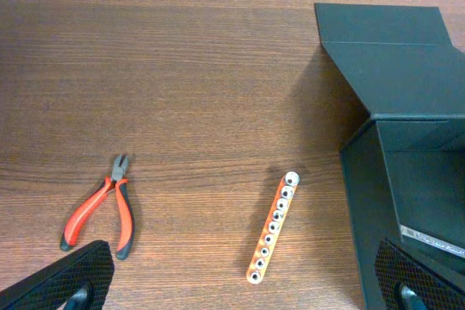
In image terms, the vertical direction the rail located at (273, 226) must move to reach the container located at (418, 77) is up.
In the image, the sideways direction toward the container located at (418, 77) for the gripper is right.
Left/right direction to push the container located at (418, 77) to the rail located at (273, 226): left.
